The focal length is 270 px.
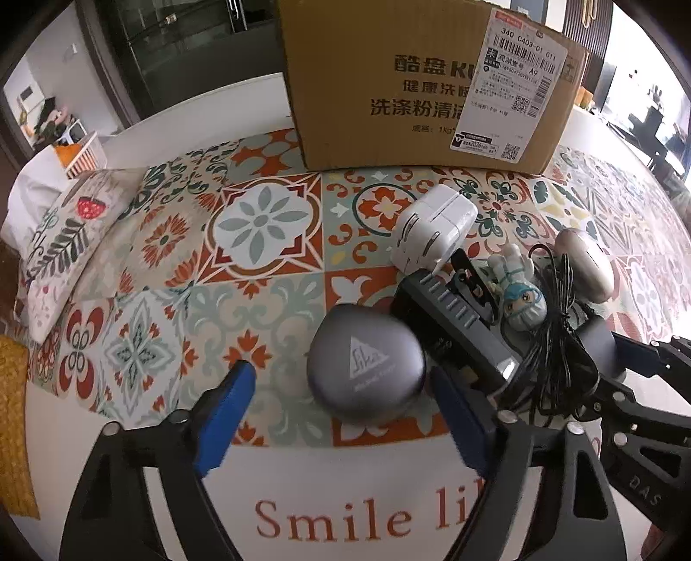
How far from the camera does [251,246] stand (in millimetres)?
174

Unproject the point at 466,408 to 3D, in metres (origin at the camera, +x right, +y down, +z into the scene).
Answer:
(0.041, 0.038, 0.076)

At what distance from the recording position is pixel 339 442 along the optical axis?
0.117 metres

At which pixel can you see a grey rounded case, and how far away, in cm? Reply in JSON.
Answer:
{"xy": [365, 371], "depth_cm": 10.6}

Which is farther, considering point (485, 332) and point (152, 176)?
point (152, 176)

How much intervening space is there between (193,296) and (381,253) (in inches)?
5.04

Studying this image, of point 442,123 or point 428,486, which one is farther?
point 442,123

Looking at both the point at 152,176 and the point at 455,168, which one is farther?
the point at 152,176

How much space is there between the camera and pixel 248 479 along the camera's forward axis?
0.357 feet

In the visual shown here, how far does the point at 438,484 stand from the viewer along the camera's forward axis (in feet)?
0.336

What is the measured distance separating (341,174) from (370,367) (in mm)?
159

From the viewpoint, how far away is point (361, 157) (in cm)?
18.6

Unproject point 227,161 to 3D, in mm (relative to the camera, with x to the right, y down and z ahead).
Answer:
(-118, -135, 230)

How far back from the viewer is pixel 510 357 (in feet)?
0.340

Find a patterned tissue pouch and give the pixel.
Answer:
[65, 242]

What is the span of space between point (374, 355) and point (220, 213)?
0.545 ft

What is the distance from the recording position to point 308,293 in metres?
0.155

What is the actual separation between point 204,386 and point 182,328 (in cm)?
4.3

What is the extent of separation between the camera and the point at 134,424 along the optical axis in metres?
0.120
